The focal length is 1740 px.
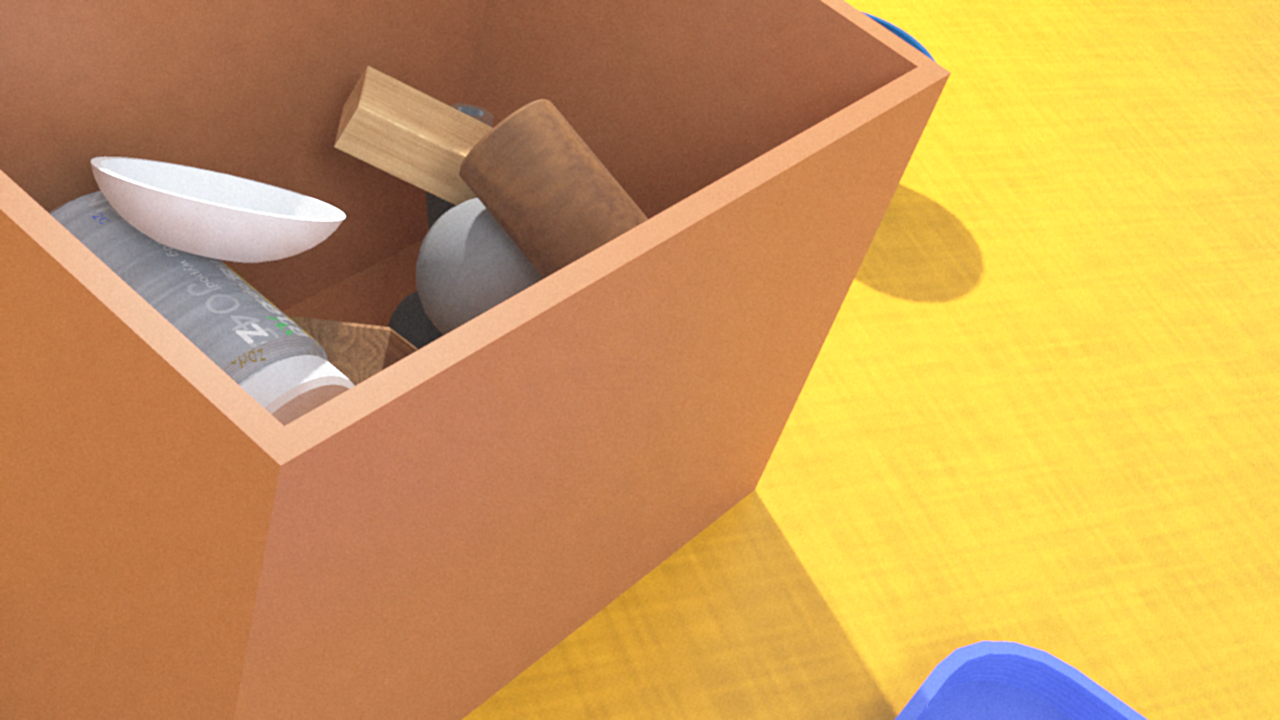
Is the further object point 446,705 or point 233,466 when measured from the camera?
point 446,705

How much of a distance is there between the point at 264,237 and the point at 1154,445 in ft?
1.577

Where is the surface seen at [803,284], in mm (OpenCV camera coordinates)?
(58, -27, 614)

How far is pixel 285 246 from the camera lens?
53.1 cm

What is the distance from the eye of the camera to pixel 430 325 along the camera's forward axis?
2.165ft

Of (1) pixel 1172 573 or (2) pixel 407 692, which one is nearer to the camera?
(2) pixel 407 692

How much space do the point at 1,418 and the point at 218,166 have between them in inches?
7.29

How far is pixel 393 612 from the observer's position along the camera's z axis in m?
0.505

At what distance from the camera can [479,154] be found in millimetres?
576

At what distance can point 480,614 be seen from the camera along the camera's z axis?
1.855 ft

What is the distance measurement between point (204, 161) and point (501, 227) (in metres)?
0.117

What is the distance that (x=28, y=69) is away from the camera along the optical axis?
53.4 centimetres

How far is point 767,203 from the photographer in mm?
534

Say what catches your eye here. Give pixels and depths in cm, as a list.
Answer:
- block (409, 135): 62.2 cm

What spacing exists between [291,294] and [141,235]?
0.184 meters

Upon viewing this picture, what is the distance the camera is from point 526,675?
64.2 cm

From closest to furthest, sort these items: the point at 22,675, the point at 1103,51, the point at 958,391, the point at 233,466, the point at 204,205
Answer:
1. the point at 233,466
2. the point at 204,205
3. the point at 22,675
4. the point at 958,391
5. the point at 1103,51

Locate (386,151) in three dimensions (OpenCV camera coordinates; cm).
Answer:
(-9.1, -7.5, 62.7)
